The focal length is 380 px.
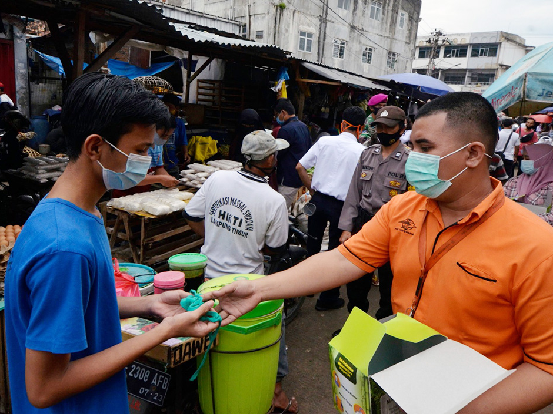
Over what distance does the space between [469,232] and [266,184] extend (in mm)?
1704

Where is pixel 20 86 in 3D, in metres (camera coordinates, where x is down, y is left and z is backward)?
(-3.81, 8.06, -11.96)

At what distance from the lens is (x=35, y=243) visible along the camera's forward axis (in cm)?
105

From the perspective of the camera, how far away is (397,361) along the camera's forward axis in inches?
47.5

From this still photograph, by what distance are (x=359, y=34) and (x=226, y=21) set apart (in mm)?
10768

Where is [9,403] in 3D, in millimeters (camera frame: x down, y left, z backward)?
(1320, 1792, -2554)

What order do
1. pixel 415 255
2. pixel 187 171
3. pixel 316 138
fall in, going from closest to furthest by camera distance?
pixel 415 255
pixel 187 171
pixel 316 138

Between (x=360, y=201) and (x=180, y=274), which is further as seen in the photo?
(x=360, y=201)

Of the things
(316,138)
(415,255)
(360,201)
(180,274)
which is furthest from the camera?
(316,138)

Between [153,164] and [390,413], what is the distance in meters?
4.21

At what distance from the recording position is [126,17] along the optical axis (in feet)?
17.3

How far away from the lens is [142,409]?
2.59m

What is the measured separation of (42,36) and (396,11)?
24896 millimetres

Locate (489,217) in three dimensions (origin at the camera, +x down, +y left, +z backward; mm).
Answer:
(39, -783, -1372)

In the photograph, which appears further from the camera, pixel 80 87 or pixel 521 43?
pixel 521 43

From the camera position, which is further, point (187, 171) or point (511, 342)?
point (187, 171)

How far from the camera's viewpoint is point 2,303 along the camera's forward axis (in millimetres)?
2414

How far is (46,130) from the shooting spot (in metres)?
11.3

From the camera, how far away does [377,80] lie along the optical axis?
1341 cm

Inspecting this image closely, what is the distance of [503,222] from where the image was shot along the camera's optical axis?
133 centimetres

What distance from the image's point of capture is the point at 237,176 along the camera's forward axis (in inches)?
111

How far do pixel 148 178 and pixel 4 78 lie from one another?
10449mm

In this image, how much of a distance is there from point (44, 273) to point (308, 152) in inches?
149
